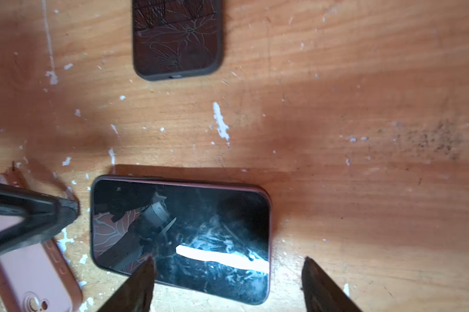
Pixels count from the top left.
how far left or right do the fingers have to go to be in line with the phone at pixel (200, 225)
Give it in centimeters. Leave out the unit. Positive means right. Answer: -1.9
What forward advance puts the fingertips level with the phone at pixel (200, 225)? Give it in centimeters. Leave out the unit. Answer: 4.6
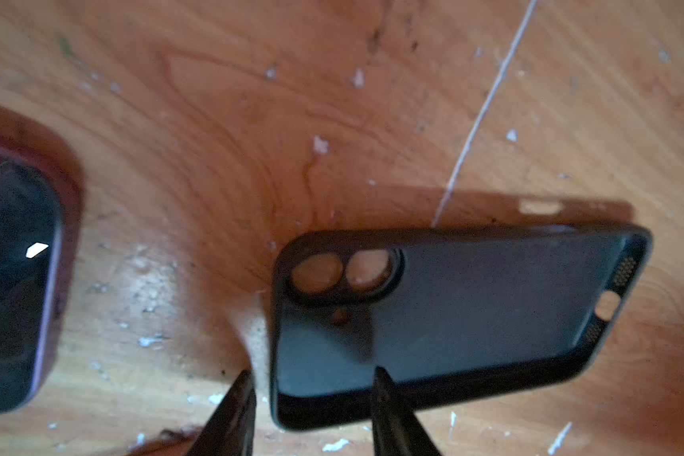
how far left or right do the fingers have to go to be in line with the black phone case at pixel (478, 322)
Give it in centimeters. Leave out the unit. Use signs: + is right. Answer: +7.1
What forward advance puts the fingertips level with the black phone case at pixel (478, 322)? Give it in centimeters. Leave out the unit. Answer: 2.0
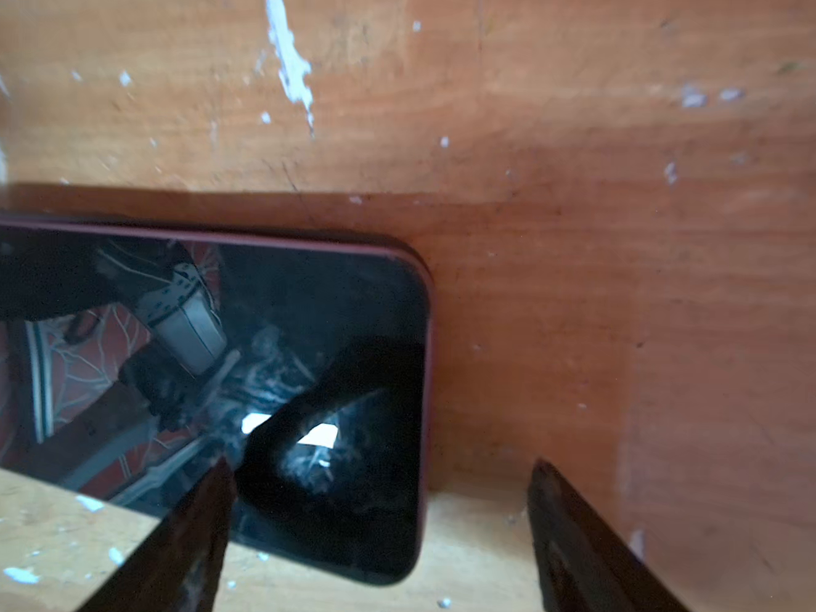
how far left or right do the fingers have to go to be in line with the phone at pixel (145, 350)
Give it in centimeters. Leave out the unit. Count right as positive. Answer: -6.1
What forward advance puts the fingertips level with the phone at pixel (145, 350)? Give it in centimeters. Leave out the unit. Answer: 2.5
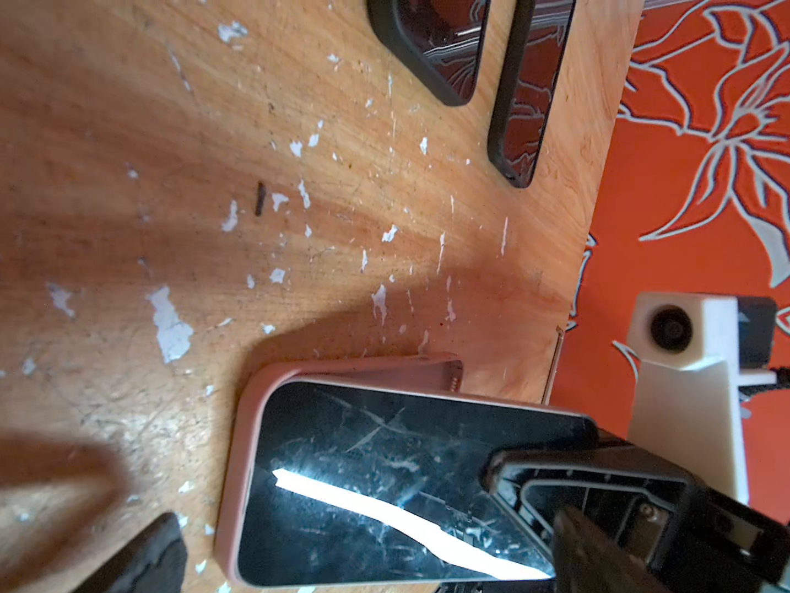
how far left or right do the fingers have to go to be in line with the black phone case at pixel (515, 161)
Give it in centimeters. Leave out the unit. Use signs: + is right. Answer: +10.6
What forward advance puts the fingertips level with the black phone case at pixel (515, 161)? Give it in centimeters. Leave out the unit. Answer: 20.1
